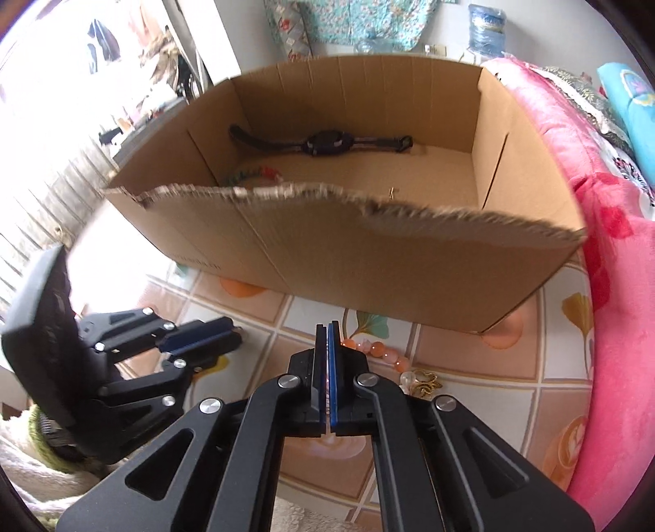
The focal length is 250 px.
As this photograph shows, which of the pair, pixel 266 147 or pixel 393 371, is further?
pixel 266 147

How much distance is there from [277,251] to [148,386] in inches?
4.54

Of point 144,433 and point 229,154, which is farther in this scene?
point 229,154

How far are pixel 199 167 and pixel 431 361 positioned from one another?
11.57 inches

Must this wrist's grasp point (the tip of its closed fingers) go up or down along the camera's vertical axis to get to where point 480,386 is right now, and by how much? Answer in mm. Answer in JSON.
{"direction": "down", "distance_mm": 39}

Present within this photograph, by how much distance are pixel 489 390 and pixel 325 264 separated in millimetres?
134

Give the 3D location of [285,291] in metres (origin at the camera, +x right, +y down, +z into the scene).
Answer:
(-0.029, 0.016, 0.186)

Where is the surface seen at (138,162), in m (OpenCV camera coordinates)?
(-0.176, -0.103, 0.174)

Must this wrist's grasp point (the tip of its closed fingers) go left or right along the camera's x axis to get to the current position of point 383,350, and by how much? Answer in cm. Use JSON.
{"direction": "right", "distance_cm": 3.7}

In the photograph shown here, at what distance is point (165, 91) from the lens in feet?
3.53

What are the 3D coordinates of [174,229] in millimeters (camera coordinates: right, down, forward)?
(-102, -28, 148)

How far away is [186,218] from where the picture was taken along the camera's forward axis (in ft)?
0.41

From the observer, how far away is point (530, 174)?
0.279 feet

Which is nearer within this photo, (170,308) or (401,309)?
(401,309)

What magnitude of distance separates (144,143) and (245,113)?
157 mm

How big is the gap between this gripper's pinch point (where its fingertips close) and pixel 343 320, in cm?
4.5

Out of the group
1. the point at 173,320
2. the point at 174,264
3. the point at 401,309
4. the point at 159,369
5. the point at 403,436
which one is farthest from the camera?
the point at 174,264

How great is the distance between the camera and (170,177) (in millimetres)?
215

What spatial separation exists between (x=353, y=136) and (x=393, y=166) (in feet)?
0.23

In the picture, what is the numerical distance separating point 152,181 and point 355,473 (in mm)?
296

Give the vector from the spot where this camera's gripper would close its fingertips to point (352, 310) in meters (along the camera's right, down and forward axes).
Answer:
(0.018, -0.009, 0.046)

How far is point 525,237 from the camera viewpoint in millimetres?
62

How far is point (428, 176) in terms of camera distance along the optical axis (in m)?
0.23

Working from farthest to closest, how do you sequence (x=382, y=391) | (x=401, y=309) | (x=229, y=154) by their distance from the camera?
(x=229, y=154)
(x=401, y=309)
(x=382, y=391)

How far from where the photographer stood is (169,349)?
5.77 inches

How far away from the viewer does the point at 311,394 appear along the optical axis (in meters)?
0.08

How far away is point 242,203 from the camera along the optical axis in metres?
0.10
